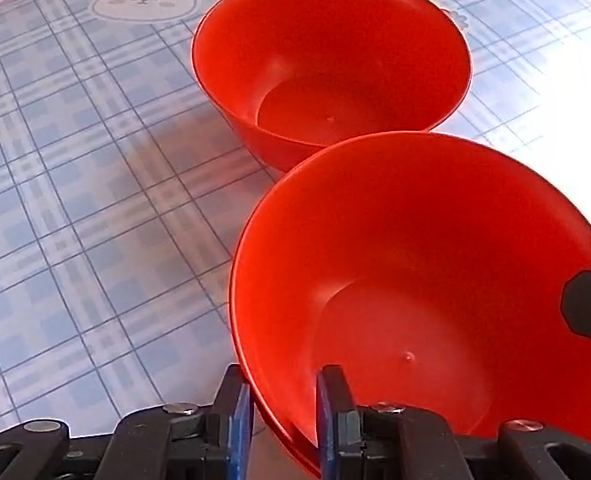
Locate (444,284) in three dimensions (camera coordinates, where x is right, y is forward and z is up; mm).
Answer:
(48, 198, -14)

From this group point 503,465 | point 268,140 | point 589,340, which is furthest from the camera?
point 268,140

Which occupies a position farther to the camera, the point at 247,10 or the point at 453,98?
the point at 247,10

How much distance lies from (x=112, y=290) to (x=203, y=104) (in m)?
0.109

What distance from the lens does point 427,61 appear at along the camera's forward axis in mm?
278

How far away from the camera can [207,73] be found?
253 millimetres

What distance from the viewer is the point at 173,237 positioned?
0.855 feet

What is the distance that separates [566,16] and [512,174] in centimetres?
24.9

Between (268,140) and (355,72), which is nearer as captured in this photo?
(268,140)

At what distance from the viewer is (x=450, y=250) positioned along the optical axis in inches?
7.69

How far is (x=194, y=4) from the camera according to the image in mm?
351

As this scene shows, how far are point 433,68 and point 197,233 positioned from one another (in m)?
0.129

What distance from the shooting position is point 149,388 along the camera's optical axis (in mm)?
223

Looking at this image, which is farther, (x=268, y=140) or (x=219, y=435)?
(x=268, y=140)

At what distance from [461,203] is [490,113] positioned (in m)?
0.142

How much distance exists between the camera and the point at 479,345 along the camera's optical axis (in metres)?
0.196

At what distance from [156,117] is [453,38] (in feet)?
0.479

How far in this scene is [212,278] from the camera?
9.86 inches

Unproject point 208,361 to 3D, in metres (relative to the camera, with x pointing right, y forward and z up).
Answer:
(-0.032, 0.231, -0.045)

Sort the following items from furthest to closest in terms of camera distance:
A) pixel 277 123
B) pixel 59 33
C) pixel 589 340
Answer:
1. pixel 59 33
2. pixel 277 123
3. pixel 589 340

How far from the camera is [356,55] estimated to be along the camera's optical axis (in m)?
0.300

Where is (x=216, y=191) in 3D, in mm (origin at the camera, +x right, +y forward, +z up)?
(-35, 275, 21)

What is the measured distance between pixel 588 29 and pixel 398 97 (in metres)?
0.171
